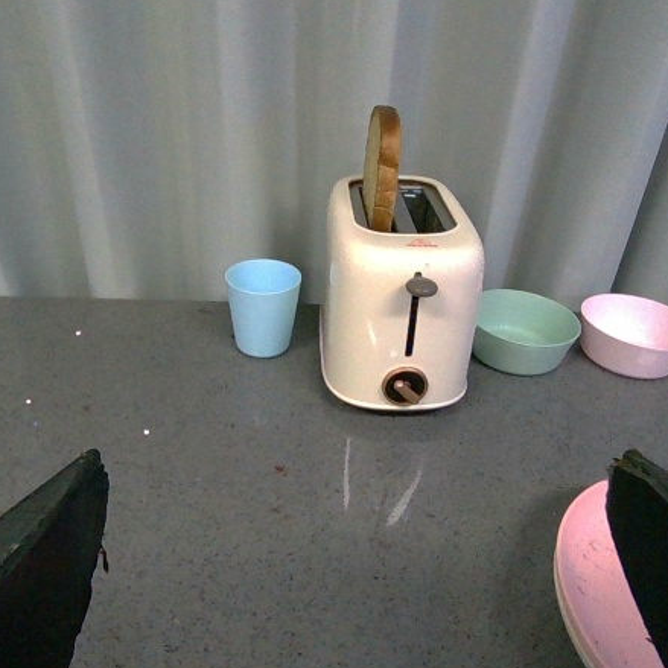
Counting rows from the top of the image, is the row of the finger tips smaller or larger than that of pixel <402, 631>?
smaller
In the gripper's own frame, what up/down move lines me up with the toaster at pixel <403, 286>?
down by 0.130 metres
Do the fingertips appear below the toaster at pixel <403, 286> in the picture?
yes
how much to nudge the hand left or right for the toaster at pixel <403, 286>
right by 0.073 metres
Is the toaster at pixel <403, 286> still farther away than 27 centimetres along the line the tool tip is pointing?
yes
